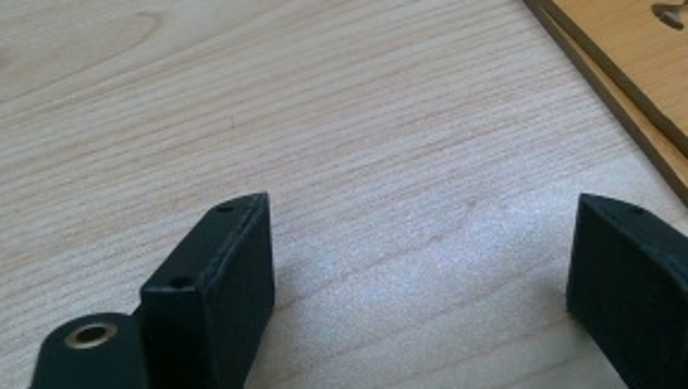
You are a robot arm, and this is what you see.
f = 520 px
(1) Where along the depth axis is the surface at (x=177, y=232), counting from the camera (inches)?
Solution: 5 in from the camera.
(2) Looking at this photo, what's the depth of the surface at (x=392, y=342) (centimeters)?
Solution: Around 10 cm.
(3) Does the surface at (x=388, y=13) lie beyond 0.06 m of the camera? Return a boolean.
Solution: true
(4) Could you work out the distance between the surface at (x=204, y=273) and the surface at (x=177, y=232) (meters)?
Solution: ~0.05 m
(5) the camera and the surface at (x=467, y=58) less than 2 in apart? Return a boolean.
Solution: false
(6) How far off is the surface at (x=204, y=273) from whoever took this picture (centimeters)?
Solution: Roughly 7 cm.
